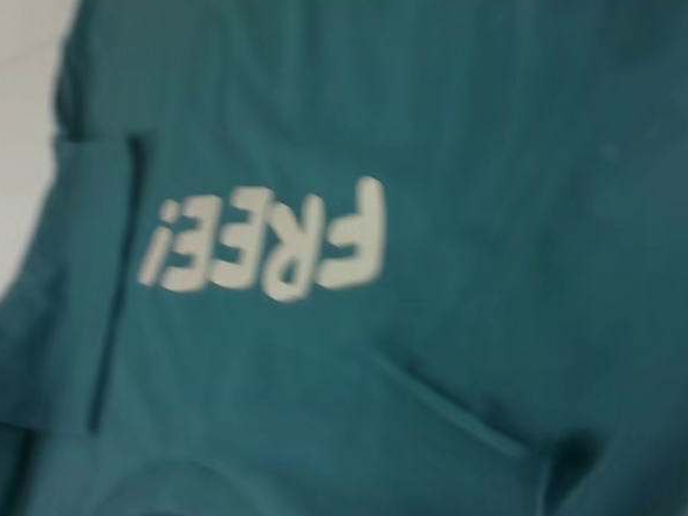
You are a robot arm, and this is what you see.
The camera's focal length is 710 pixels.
**Which of these is closer to the viewer: the spot at <528, 310> or the spot at <69, 468>?**
The spot at <528, 310>.

**Say the depth of the spot at <256, 405>. Measure in m.**
0.311 m.

**whats closer to the camera the spot at <350, 430> or the spot at <194, 45>**
The spot at <350, 430>.

**Do you think the spot at <39, 167> or the spot at <484, 328> is closer to the camera?**
The spot at <484, 328>.

**Could you work out the distance between the spot at <194, 45> and the spot at <528, 310>? Measure in m.**
0.293 m.

**How far is the spot at <39, 167> away from the spot at <350, 430>? Measure in m.**
0.373 m.

**Let me check the distance from the spot at <484, 328> to the spot at <256, 405>. Measure in m.**
0.114 m.

